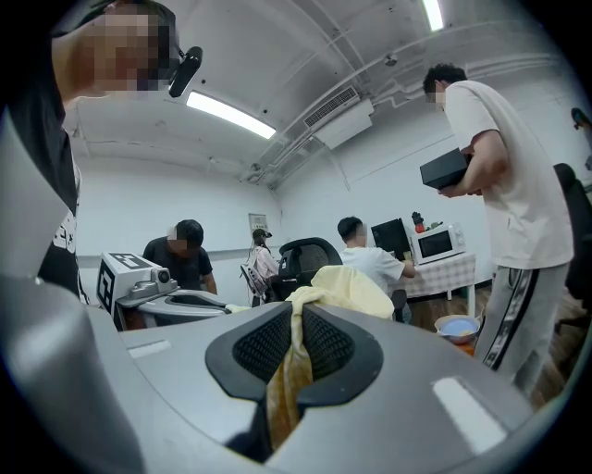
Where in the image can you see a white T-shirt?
[504, 184]

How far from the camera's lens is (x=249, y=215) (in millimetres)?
2970

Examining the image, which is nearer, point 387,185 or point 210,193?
point 387,185

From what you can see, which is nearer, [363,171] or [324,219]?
[363,171]

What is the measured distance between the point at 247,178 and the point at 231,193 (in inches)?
23.08

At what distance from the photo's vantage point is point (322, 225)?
2.757 m

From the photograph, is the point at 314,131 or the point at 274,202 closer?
the point at 314,131

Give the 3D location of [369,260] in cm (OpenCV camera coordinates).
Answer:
(44.2, 17.1, 81.0)

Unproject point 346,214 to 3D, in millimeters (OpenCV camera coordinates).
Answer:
(855, -341, 2420)

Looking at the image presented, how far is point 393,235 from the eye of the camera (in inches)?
58.11

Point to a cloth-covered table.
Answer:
(445,275)

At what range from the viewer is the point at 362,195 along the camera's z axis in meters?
2.208

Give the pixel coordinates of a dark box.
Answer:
(445, 170)

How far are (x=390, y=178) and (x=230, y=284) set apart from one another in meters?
3.291

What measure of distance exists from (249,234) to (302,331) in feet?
9.728

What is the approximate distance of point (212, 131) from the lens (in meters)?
1.841

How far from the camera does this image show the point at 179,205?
6.542 feet

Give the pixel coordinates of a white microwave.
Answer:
(437, 243)

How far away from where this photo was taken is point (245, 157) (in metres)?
2.657

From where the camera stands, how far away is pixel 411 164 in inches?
64.69

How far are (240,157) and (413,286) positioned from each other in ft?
11.200
